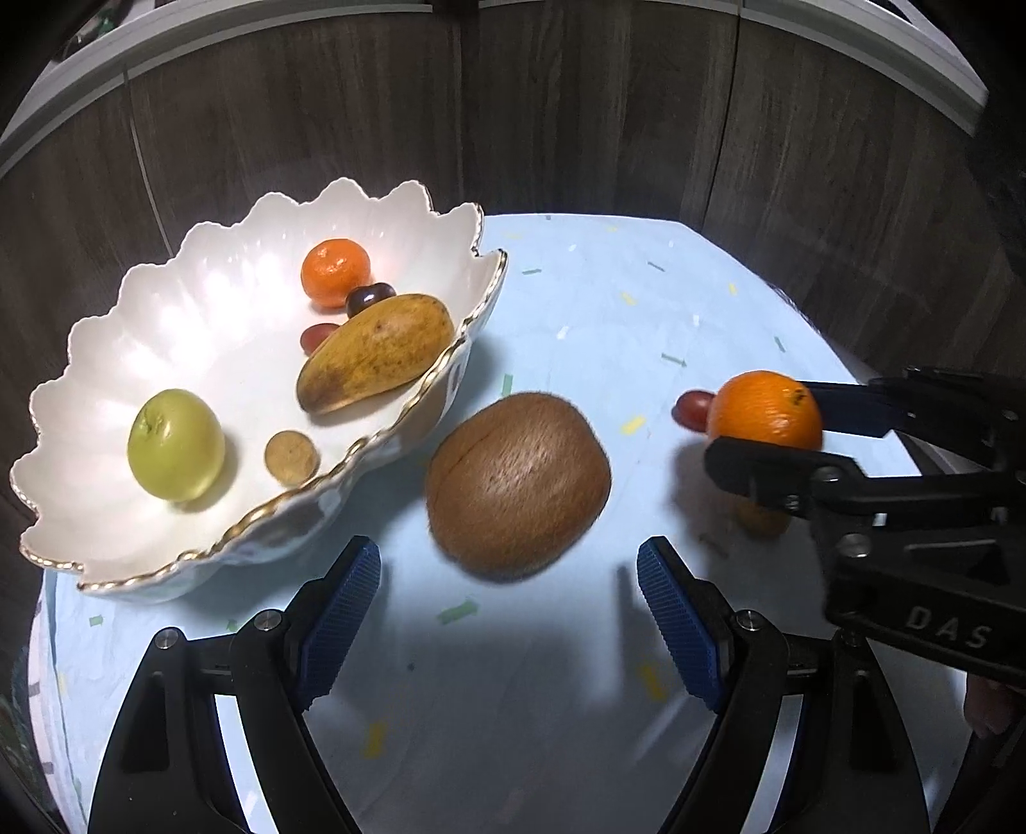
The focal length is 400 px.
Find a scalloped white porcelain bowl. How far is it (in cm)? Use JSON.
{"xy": [212, 559], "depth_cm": 7.5}
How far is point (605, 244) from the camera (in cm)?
29.9
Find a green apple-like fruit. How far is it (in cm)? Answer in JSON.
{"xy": [177, 445], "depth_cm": 11.5}
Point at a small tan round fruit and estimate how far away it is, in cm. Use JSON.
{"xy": [292, 456], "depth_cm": 13.8}
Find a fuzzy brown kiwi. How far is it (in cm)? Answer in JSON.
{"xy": [518, 485], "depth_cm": 11.2}
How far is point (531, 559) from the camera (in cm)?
11.8
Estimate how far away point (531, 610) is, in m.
0.129
